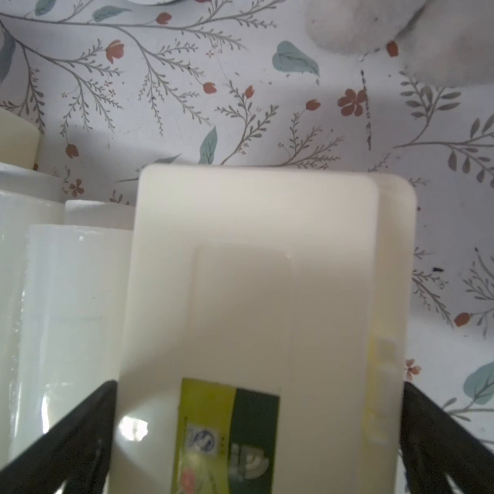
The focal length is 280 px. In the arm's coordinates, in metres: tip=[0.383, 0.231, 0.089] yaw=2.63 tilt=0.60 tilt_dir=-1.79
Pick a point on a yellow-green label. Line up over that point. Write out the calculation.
Yellow-green label: at (226, 434)
Where the gripper would land: (259, 399)
Offset right in the image ≈ -0.007 m
Offset up in the image ≈ -0.004 m
Image right, in the arm's axes = (cos(yaw), sin(yaw)) = (cos(2.63), sin(2.63)) = (-0.872, 0.490)
Image up, in the arm's axes = (-sin(yaw), cos(yaw)) = (-0.490, -0.872)
Move = offset right * image right + offset up * image up = -0.007 * (-0.872, 0.490) + (-0.004) * (-0.490, -0.872) = (0.008, 0.000) m
Target = tip + move = (0.383, 0.231) + (0.008, 0.000) = (0.391, 0.231) m
Distance to move = sqrt(0.008^2 + 0.000^2) = 0.008 m
Lined up to begin with (within 0.02 m)? 0.008 < 0.02, so yes
